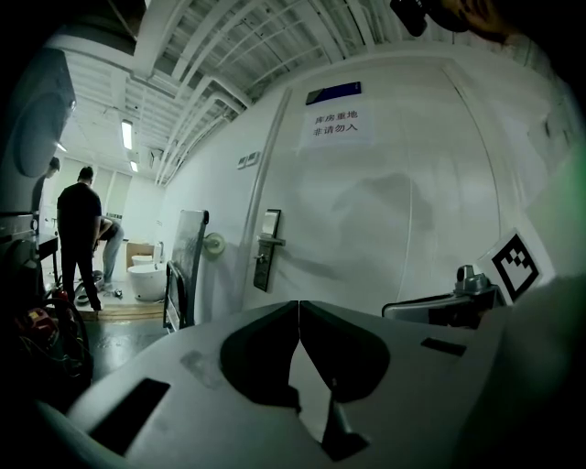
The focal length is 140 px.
[INFO] the lock plate at (266,249) camera distance: 53.0 centimetres
[INFO] the spot at pixel (196,142) z-depth: 174.1 centimetres
[INFO] est. distance the spot at pixel (299,158) to the lock plate at (266,249): 38.9 centimetres
[INFO] camera-to-spot at pixel (299,158) distance: 52.7 centimetres
[INFO] measured depth of the spot at pixel (357,280): 36.0 centimetres
[INFO] the spot at pixel (196,299) observed depth: 96.3 centimetres
